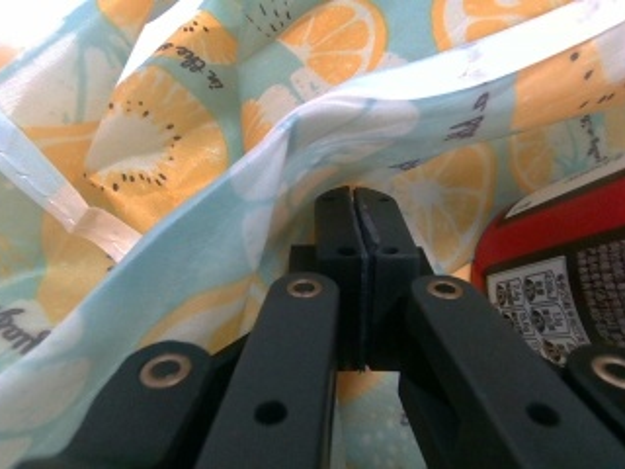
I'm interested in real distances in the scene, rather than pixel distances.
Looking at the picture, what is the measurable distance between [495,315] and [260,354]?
38 millimetres

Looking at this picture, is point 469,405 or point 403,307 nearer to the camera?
point 469,405

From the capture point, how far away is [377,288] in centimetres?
8.1

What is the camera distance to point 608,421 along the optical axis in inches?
2.02

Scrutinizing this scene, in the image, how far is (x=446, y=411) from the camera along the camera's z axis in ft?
0.227

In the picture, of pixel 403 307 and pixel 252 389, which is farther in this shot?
pixel 403 307

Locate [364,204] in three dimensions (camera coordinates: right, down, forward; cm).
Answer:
(1.3, -0.7, 10.5)

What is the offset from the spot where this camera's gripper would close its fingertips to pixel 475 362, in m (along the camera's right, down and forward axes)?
(0.015, 0.022, -0.051)

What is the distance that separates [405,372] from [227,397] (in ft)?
0.134

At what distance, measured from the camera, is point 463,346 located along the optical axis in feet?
0.196

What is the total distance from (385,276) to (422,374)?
19 mm

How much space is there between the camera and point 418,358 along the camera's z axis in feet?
0.247

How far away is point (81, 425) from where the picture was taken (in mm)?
52

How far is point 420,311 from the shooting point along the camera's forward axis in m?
0.070

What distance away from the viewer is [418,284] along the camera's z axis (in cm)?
7.6

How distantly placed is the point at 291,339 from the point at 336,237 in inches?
1.19

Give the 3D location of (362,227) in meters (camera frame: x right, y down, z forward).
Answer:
(0.011, -0.001, 0.094)

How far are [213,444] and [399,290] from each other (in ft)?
0.152

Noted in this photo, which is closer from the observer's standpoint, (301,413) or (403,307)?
(301,413)

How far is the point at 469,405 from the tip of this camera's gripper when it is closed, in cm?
6.2

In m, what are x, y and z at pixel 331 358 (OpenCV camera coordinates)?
(0.003, 0.018, 0.060)

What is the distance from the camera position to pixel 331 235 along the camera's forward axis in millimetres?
89

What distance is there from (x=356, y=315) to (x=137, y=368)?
0.135 ft

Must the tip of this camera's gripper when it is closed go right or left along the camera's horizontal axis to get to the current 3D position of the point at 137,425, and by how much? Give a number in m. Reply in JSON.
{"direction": "left", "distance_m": 0.028}
